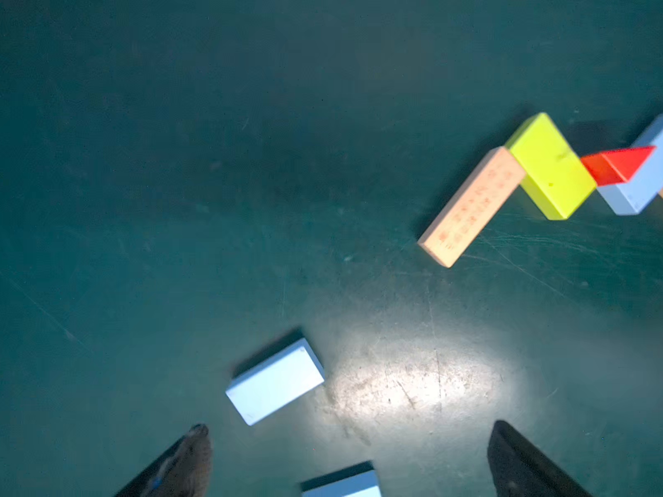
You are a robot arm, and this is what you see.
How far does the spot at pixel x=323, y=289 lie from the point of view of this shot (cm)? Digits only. 19.6
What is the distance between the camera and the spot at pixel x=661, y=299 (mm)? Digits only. 195
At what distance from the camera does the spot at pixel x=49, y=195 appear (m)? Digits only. 0.192
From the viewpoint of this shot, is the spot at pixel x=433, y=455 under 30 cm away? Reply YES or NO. YES
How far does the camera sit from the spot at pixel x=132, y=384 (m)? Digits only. 0.207
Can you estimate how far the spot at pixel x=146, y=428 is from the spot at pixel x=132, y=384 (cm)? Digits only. 3.4
